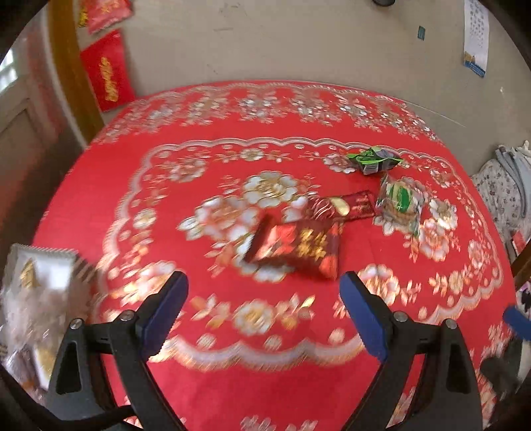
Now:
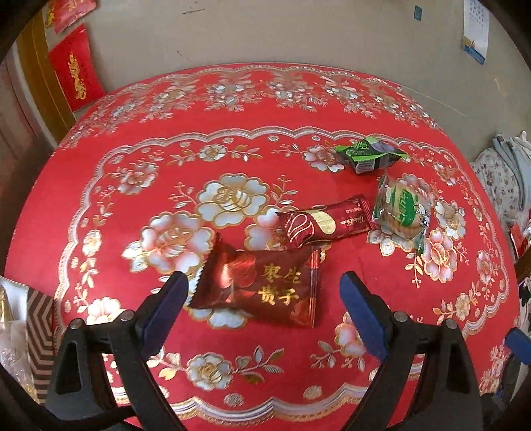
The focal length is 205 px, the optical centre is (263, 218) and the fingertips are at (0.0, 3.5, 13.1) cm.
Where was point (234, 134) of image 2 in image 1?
[267, 141]
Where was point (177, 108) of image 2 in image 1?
[215, 117]
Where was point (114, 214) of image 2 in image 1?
[168, 196]
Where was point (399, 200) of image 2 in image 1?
[397, 193]
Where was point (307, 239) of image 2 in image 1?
[329, 217]
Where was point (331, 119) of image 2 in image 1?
[344, 133]
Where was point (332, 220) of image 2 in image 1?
[346, 205]
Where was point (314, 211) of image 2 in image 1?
[333, 198]
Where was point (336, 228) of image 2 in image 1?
[349, 211]
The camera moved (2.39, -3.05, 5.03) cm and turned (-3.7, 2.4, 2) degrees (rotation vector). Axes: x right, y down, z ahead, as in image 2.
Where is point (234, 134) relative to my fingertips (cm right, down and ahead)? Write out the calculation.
In image 1: (267, 141)
Lens distortion: too large to triangulate
Depth ≈ 21.7 cm
Right of the camera ≈ -3.3 cm
Down from the camera ≈ -9.6 cm
Offset = (right, down, depth) - fingertips = (-3.3, -9.6, 21.7) - (0.0, 3.5, 13.1) = (-3.3, -13.1, 8.6) cm
Between the fingers? no
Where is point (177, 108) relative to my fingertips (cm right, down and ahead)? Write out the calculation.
In image 1: (215, 117)
Lens distortion: too large to triangulate
Depth ≈ 25.4 cm
Right of the camera ≈ -12.8 cm
Down from the camera ≈ -16.5 cm
Offset = (right, down, depth) - fingertips = (-12.8, -16.5, 25.4) - (0.0, 3.5, 13.1) = (-12.8, -20.0, 12.3) cm
Between the fingers? no
